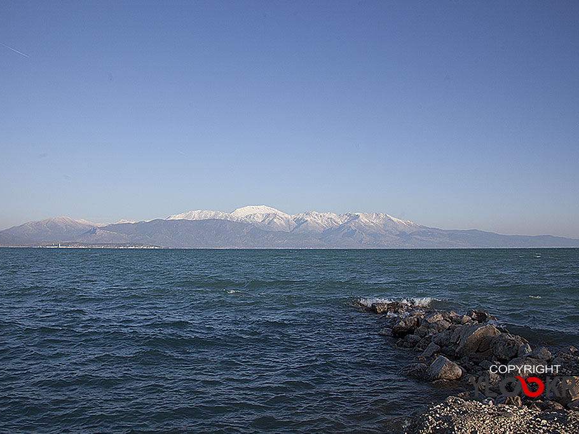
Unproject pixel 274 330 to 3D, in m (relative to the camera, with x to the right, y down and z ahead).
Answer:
(-0.80, 5.95, 21.57)

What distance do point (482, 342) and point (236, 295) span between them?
825 inches

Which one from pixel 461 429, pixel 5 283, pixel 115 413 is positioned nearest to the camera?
pixel 461 429

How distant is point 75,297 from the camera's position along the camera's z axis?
31.5 meters

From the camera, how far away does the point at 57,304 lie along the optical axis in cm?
2796

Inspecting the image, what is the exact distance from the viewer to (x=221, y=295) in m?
33.8

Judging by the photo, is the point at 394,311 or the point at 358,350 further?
the point at 394,311

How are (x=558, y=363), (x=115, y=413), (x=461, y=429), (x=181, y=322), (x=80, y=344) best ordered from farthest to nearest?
(x=181, y=322)
(x=80, y=344)
(x=558, y=363)
(x=115, y=413)
(x=461, y=429)

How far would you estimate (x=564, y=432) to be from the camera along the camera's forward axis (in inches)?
367

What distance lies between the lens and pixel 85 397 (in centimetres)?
1235

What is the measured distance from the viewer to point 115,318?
77.2 feet

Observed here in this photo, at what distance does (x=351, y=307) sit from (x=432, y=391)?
15614 millimetres

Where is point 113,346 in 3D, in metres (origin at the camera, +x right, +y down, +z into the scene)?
(-7.62, 5.63, 17.71)

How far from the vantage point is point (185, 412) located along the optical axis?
11.5m

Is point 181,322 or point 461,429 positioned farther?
point 181,322

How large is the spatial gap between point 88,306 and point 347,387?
20.8m

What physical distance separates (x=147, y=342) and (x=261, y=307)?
420 inches

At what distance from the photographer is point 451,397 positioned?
11.4m

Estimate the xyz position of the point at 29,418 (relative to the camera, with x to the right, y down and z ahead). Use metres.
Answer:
(-6.96, 5.40, 10.94)

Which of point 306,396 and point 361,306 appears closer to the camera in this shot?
point 306,396

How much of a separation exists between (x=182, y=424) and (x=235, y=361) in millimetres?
5402

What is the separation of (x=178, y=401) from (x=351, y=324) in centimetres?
1323

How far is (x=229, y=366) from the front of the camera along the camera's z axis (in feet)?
51.0
